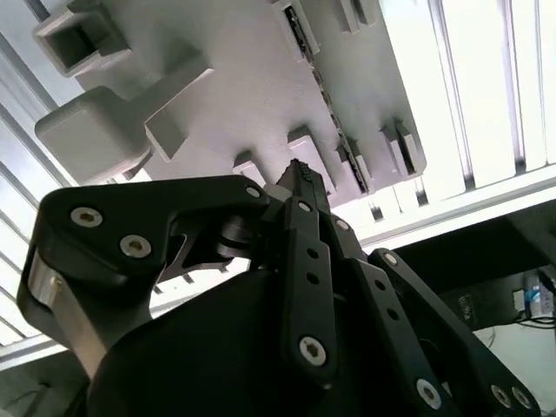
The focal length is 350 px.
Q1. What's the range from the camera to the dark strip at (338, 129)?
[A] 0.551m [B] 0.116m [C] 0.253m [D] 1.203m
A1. C

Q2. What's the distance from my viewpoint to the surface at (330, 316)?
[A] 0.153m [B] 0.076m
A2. B

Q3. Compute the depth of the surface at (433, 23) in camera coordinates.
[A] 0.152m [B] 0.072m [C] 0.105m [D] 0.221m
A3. D

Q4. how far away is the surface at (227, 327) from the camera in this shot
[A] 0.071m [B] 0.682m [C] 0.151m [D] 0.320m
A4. A

